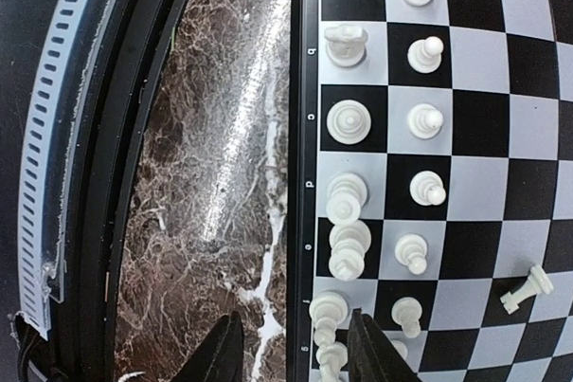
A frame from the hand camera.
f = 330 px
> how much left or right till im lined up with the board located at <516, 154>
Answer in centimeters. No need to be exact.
right: 11 cm
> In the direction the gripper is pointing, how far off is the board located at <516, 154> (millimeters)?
about 62 mm
